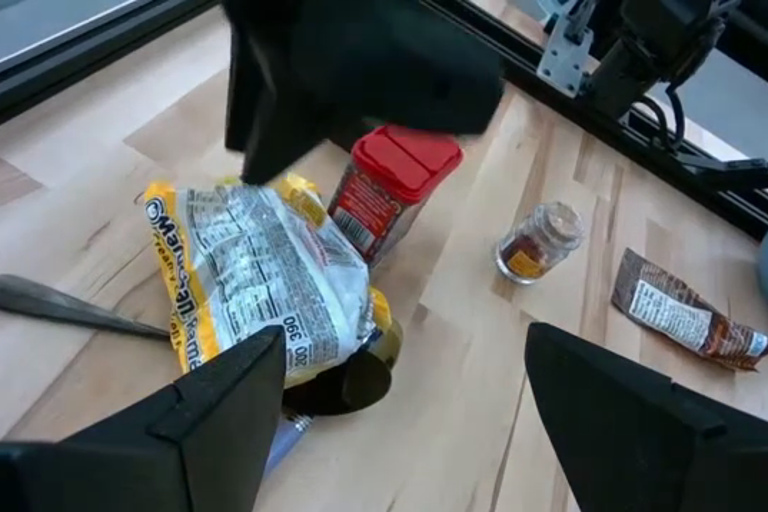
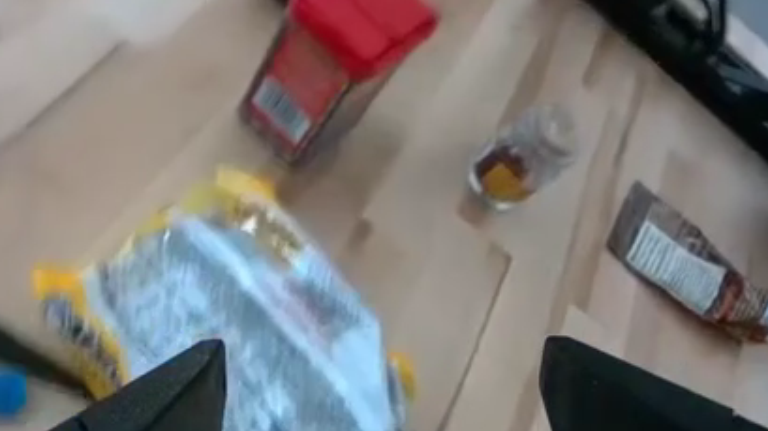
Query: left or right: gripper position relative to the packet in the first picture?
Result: left
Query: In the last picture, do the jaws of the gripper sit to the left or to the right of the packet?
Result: left
